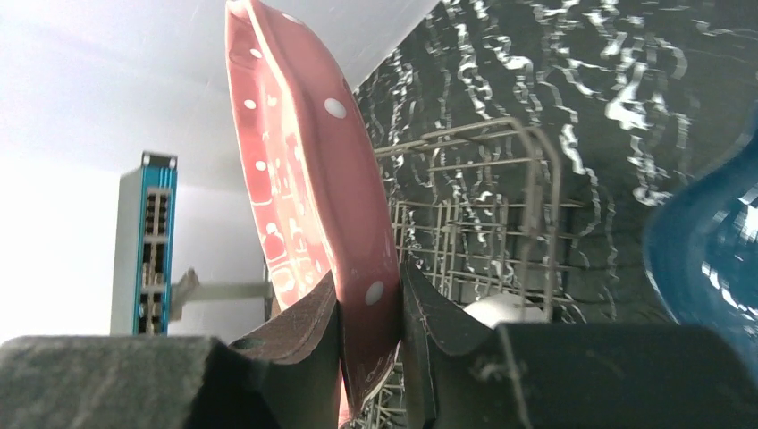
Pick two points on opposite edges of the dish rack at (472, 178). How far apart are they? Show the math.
Real span ≈ 20.0 cm
Edge pixels: (465, 125), (504, 291)
Apparent span = sqrt((504 - 465)^2 + (291 - 125)^2) = 171 px
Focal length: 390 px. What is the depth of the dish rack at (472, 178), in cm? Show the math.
Distance from the camera = focal length * real span / apparent span = 390 * 20.0 / 171 = 45.6 cm
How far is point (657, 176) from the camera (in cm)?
30.5
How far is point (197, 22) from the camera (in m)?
0.55
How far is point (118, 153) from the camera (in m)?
0.82
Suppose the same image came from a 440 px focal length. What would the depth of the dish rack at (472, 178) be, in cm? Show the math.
Distance from the camera = focal length * real span / apparent span = 440 * 20.0 / 171 = 51.5 cm
